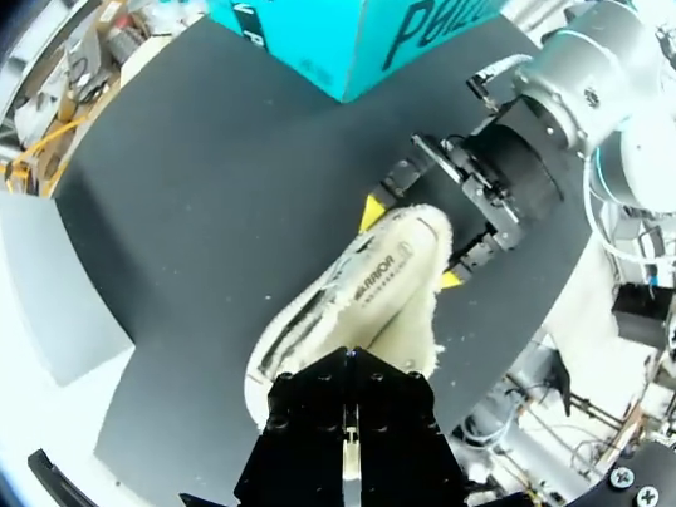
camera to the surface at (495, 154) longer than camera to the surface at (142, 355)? No.
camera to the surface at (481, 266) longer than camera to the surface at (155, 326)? Yes.
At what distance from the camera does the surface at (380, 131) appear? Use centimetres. 26.3
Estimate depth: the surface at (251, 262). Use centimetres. 25.2
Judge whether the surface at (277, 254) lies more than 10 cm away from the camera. Yes.
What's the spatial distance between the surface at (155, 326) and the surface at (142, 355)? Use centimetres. 4.8
